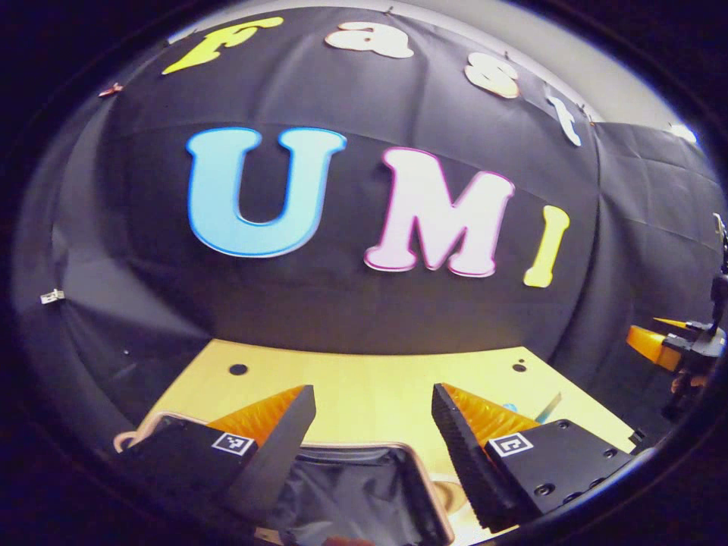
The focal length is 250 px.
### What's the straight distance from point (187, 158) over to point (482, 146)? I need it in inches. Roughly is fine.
28 in

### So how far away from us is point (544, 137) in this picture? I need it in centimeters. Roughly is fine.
48 cm

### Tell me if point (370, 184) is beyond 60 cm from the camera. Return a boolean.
false

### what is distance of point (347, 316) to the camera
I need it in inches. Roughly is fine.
23 in

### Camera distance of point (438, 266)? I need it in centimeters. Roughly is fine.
57 cm

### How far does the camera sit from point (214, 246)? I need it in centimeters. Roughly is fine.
48 cm

